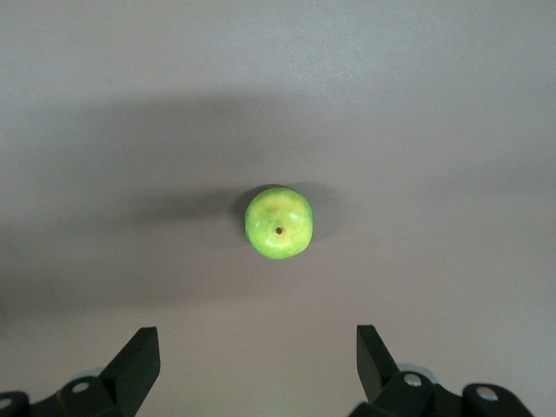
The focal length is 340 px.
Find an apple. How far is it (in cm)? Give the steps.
Pixel: (278, 224)
Edge pixels: (278, 187), (278, 259)
Size in pixels = 259 − 187 = 72 px
True size ≈ 8.2 cm
Depth = focal length × true size ÷ size in pixels = 340 × 8.2 ÷ 72 = 38.7 cm
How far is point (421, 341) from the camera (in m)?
0.520
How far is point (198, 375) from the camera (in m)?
0.526
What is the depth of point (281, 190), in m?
0.382
